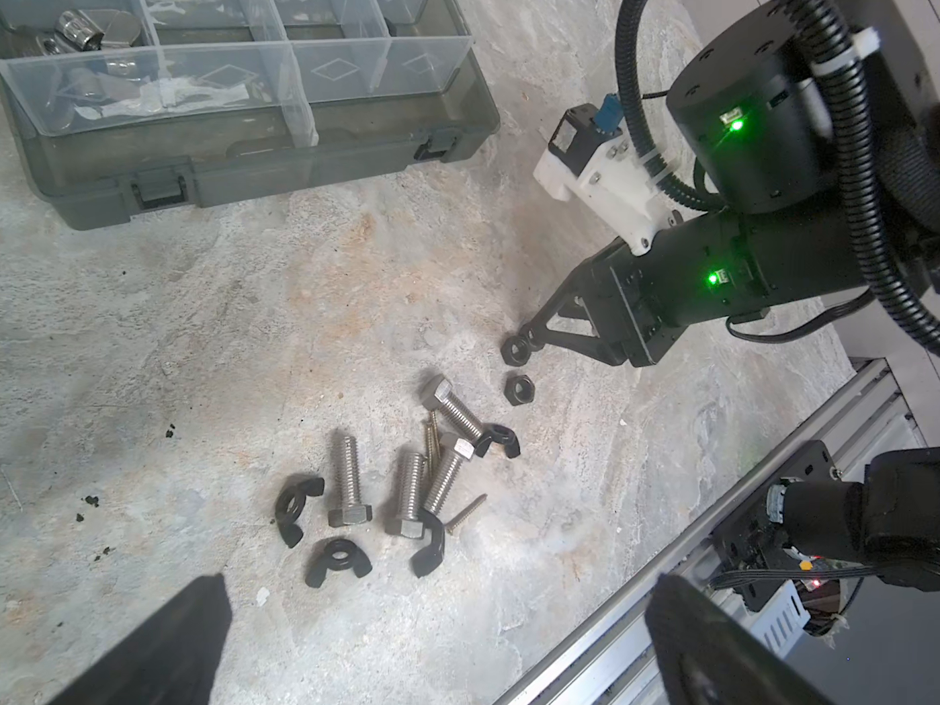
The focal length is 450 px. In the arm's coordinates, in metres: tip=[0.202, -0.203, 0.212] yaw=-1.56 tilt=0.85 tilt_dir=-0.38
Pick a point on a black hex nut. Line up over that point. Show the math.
Black hex nut: at (521, 388)
Where the gripper would land: (299, 532)
Gap right in the image ≈ 0.165 m
Gap up in the image ≈ 0.093 m
Image right, in the arm's axes = (cos(yaw), sin(yaw)) = (cos(-1.56), sin(-1.56)) = (0.011, -1.000)
Image up, in the arm's axes = (-sin(yaw), cos(yaw)) = (1.000, 0.011)
Move = gap right × image right + gap up × image up = 0.165 × (0.011, -1.000) + 0.093 × (1.000, 0.011) = (0.095, -0.164) m
Target = tip + move = (0.202, -0.203) + (0.095, -0.164) = (0.297, -0.367) m
Distance to move = √(0.095² + (-0.164)²) = 0.190 m
Lined up before moving (within 0.02 m)? 0.190 ≥ 0.02, so no
